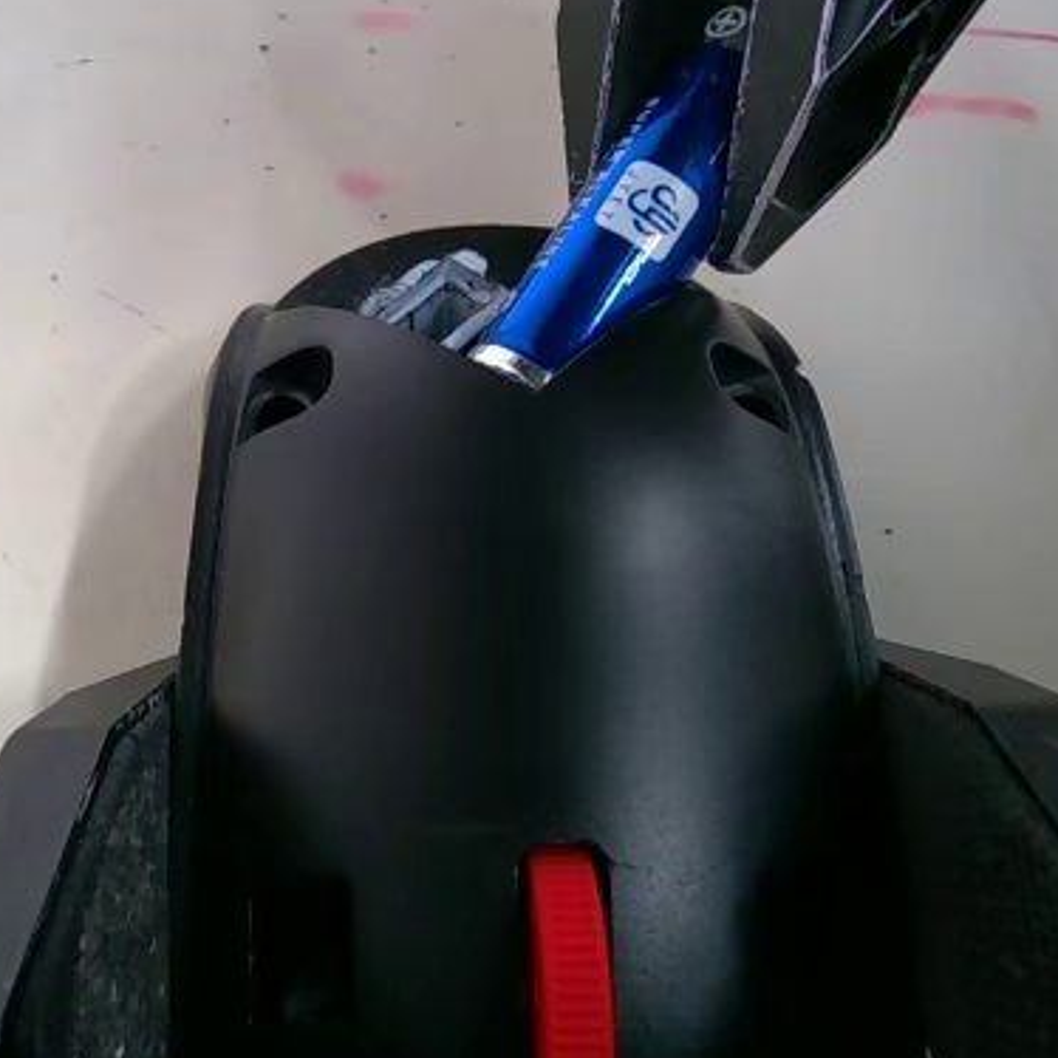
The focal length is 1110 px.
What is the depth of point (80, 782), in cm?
7.0
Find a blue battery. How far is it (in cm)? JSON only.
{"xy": [640, 230], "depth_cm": 10.0}
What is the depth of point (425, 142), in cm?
15.4
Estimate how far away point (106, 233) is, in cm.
14.2
